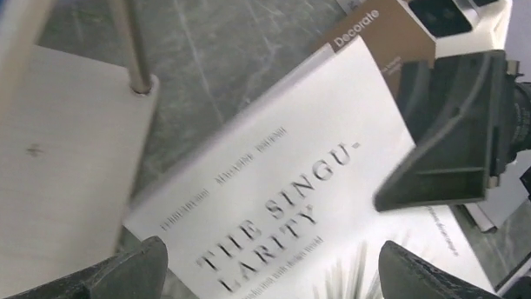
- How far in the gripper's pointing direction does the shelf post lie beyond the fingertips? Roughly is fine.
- 29 centimetres.
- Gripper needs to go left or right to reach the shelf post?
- Left.
